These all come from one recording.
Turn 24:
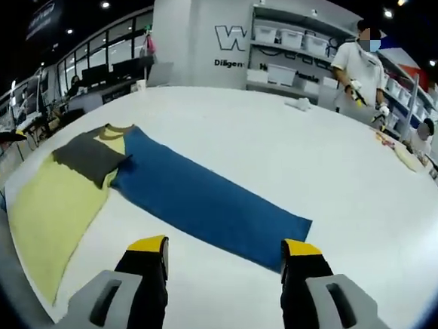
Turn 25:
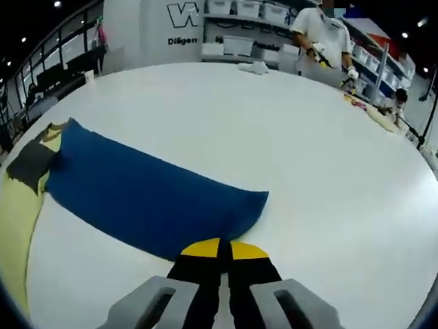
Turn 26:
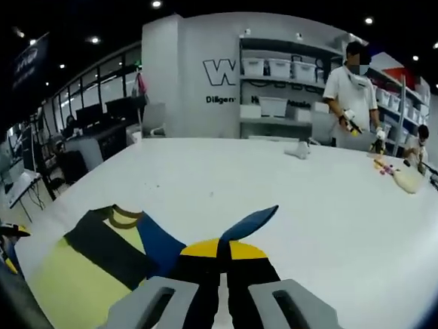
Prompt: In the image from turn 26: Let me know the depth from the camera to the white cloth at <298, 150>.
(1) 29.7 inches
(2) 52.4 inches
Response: (1) 29.7 inches

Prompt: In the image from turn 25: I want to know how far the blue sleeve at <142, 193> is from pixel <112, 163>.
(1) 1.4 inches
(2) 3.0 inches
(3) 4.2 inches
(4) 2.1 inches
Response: (2) 3.0 inches

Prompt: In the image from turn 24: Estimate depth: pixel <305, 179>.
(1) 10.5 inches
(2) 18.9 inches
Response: (1) 10.5 inches

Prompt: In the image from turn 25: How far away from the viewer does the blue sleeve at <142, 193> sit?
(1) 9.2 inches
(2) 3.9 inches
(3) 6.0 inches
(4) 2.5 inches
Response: (3) 6.0 inches

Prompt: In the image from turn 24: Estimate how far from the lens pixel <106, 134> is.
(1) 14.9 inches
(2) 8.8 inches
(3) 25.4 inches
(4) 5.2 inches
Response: (1) 14.9 inches

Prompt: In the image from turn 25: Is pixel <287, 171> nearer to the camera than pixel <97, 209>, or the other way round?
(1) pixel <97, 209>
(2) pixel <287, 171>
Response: (1) pixel <97, 209>

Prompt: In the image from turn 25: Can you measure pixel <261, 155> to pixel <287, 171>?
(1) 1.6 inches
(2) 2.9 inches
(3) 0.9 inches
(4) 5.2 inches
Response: (1) 1.6 inches

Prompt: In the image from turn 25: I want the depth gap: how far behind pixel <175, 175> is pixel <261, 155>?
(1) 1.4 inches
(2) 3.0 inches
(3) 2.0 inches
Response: (1) 1.4 inches

